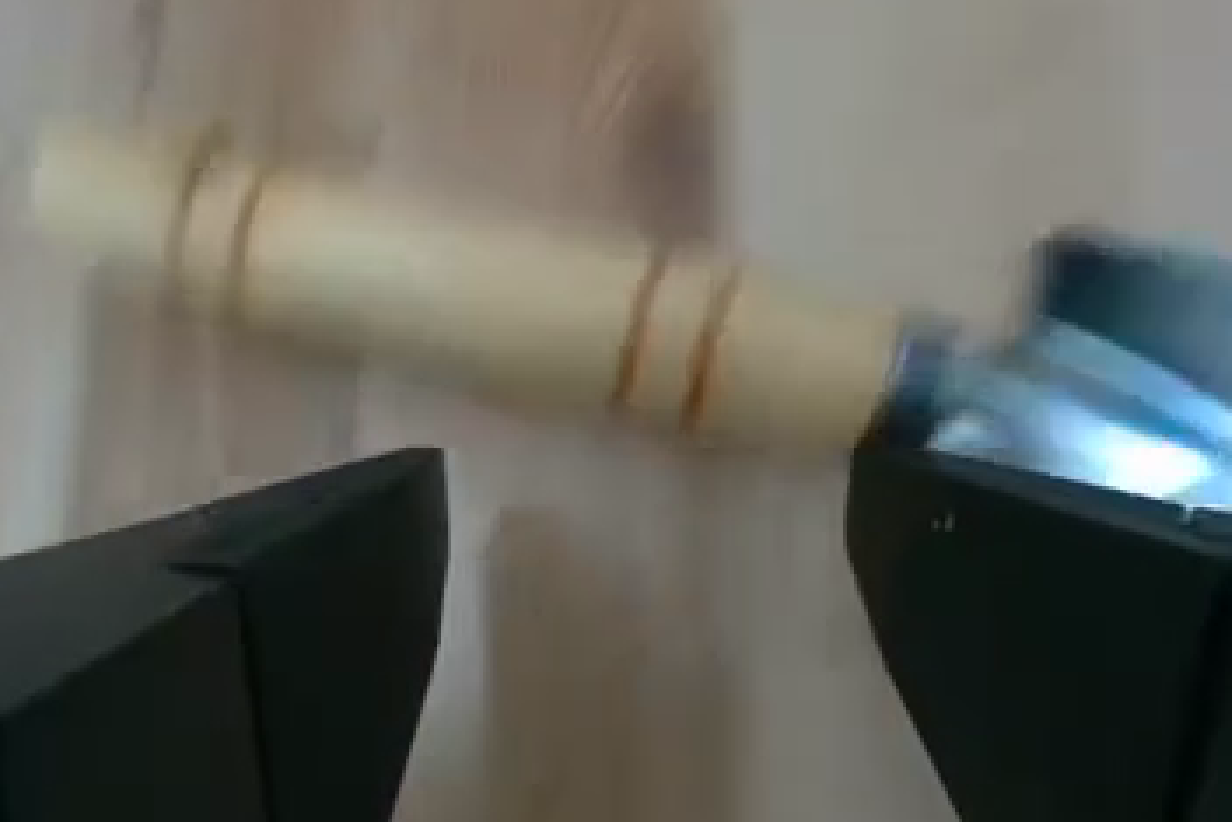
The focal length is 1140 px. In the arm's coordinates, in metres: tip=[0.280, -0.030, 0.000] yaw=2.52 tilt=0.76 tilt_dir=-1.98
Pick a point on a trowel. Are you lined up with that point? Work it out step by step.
Trowel: pixel (831, 358)
Going straight down, the gripper lands at: (671, 526)
Error right in the image ≈ 0.018 m
Error up in the image ≈ 0.015 m
Image right, in the arm's axes = (cos(yaw), sin(yaw)) = (cos(2.52), sin(2.52)) = (-0.813, 0.582)
Image up, in the arm's axes = (-sin(yaw), cos(yaw)) = (-0.582, -0.813)
Move = error right × image right + error up × image up = 0.018 × (-0.813, 0.582) + 0.015 × (-0.582, -0.813) = (-0.023, -0.002) m
Goal = tip + move = (0.280, -0.030) + (-0.023, -0.002) = (0.257, -0.032) m
Length of the move = √((-0.023)² + (-0.002)²) = 0.023 m
Lined up (within 0.02 m)? 0.023 ≥ 0.02, so no
